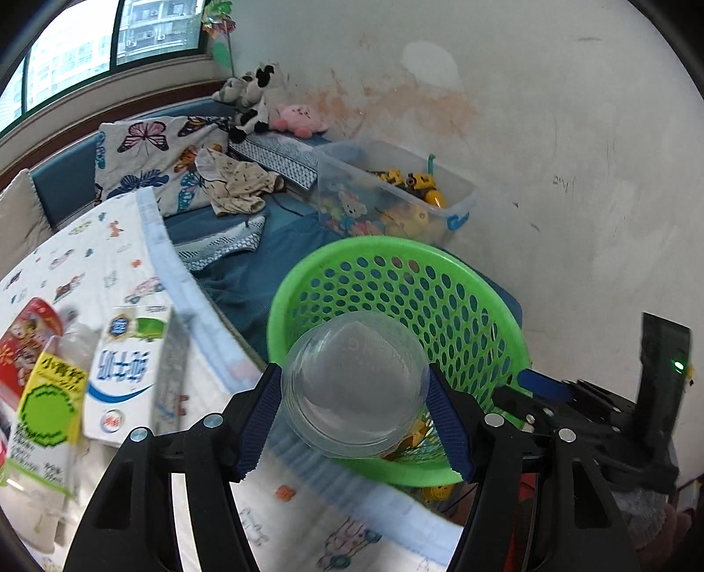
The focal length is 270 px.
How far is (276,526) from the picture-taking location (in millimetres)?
124

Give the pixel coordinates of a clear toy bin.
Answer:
(396, 194)

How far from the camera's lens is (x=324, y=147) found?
0.708 metres

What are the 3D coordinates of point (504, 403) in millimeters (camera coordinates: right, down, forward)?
(111, 75, 164)

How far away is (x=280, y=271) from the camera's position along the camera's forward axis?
68.3 cm

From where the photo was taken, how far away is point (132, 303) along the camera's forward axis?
208 millimetres

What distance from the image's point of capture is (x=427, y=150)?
767 mm

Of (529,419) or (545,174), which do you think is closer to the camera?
(529,419)

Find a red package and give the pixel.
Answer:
[22, 342]

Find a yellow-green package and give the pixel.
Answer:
(44, 409)

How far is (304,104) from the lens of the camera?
0.947 metres

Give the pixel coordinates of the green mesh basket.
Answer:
(462, 303)

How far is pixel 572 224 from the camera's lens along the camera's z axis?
1.860 ft

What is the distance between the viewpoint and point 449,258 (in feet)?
1.074

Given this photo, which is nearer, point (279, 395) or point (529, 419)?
point (279, 395)

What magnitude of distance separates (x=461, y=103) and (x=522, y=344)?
73.7cm

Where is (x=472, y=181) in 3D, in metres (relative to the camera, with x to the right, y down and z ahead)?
(0.378, -0.368, 0.726)

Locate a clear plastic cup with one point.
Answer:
(354,389)

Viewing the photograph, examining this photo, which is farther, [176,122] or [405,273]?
[176,122]

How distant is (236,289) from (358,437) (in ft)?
1.940

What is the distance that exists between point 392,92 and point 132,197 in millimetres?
832

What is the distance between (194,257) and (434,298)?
2.111ft

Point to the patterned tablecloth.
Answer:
(88, 264)
